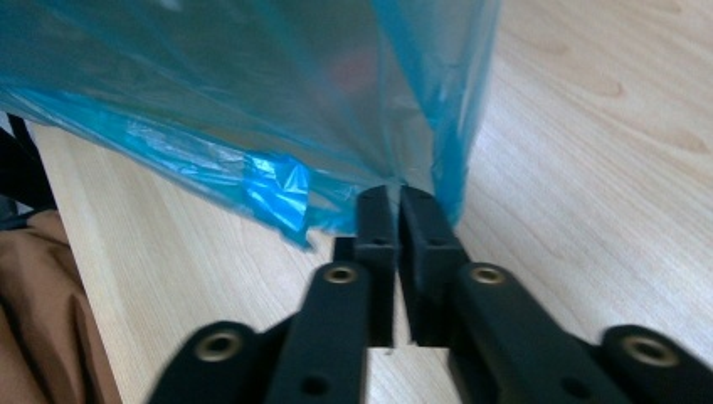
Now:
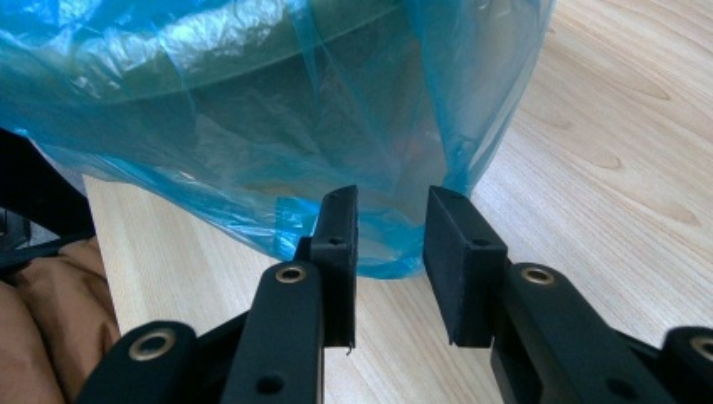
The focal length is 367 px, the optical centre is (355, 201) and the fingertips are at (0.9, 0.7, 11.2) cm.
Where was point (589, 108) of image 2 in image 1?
[587, 28]
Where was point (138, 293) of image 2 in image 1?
[104, 260]
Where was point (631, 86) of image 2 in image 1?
[636, 0]
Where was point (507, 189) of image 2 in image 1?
[495, 126]
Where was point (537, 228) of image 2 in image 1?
[528, 166]
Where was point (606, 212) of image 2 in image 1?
[603, 145]
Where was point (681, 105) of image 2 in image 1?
[693, 16]
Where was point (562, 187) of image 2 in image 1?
[556, 120]
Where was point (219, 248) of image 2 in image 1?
[186, 208]
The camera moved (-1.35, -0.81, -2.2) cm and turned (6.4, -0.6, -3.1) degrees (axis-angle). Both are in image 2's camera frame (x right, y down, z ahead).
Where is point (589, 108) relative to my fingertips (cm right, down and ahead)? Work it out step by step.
In image 1: (587, 28)
Lens distortion: small
Corrected for the turn = (587, 28) rotated by (-6.4, 0.6, 3.1) degrees = (590, 87)
Disparity in y = 87 − 108 = -21 px
Pixels from centre = 87 − 201 = -114 px
Depth = (focal length × move down − pixels from centre × move ahead) ÷ disparity = (367 × (-0.81) − (-114) × (-2.2)) ÷ (-21) = (-297.27 − 250.8) ÷ (-21) = -548.07 ÷ (-21) = 26.1 cm
Right of the camera ≈ 16.8 cm
Down from the camera ≈ -6.7 cm
Offset = (right, down, depth) − fingertips = (16.8, -6.7, 26.1) − (0.9, 0.7, 11.2) = (15.9, -7.4, 14.9) cm
Would closing now pinch that exact spot? no
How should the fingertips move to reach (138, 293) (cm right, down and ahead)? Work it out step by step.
In image 1: (104, 260)
Lens distortion: small
Corrected for the turn = (104, 260) rotated by (-6.4, 0.6, 3.1) degrees = (100, 288)
Disparity in x = 100 − 138 = -38 px
Pixels from centre = 100 − 355 = -255 px
Depth = (focal length × move right − pixels from centre × move ahead) ÷ disparity = (367 × (-1.35) − (-255) × (-2.2)) ÷ (-38) = (-495.45 − 561) ÷ (-38) = -1056.45 ÷ (-38) = 27.8 cm
Right of the camera ≈ -16.6 cm
Down from the camera ≈ 7.1 cm
Offset = (right, down, depth) − fingertips = (-16.6, 7.1, 27.8) − (0.9, 0.7, 11.2) = (-17.5, 6.4, 16.6) cm
Would closing now pinch that exact spot? no
